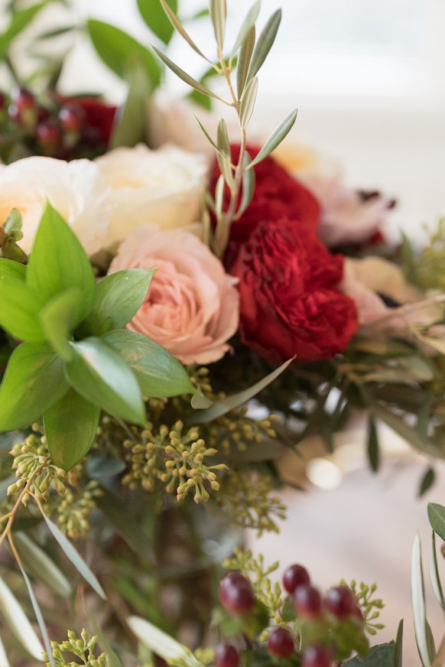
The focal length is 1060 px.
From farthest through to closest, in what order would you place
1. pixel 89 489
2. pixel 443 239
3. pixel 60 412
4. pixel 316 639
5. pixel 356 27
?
pixel 356 27 > pixel 443 239 > pixel 89 489 > pixel 60 412 > pixel 316 639

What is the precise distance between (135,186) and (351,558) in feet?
1.77

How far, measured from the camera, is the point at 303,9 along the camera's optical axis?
113 inches

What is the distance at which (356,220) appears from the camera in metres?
0.78

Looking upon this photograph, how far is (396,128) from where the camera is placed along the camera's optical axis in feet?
9.56

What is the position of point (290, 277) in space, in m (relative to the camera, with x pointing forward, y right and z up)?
(0.60, 0.04, 0.03)

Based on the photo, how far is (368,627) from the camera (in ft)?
1.49

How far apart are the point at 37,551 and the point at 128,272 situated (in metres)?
0.23

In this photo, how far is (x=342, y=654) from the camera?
40 cm

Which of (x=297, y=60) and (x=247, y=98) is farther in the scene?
(x=297, y=60)

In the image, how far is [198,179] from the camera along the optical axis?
0.63 m

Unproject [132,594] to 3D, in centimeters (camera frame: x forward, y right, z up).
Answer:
(70, -6, -18)

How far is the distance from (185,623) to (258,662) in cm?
39

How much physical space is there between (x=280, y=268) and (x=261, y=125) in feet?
7.34

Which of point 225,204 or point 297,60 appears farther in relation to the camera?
point 297,60

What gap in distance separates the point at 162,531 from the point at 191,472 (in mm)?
243

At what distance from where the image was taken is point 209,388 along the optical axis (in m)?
0.61

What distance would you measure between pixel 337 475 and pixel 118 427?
2.13 feet

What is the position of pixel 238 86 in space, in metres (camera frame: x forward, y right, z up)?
(0.55, 0.01, 0.12)

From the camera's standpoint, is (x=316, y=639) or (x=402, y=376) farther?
(x=402, y=376)

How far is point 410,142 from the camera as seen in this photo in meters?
2.94

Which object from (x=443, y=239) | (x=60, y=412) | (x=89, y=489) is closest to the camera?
(x=60, y=412)

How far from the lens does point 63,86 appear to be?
263 centimetres
